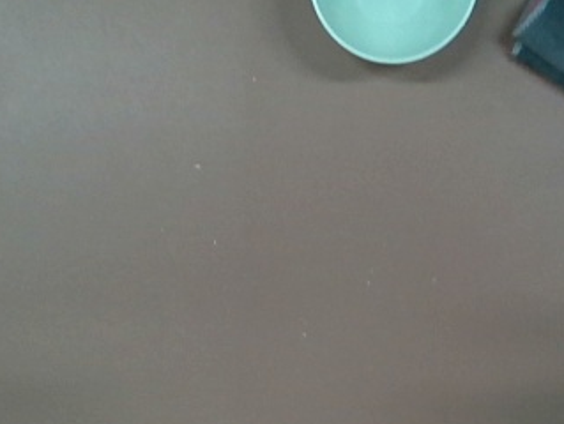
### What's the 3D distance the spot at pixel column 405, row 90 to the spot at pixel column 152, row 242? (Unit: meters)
0.241 m.

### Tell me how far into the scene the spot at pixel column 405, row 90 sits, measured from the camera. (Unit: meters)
0.552 m.

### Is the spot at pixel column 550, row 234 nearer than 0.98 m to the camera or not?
Yes.

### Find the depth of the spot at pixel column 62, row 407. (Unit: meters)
0.598 m.

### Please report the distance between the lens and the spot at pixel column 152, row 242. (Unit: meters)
0.580 m.

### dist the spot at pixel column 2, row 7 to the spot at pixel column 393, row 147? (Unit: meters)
0.329 m.

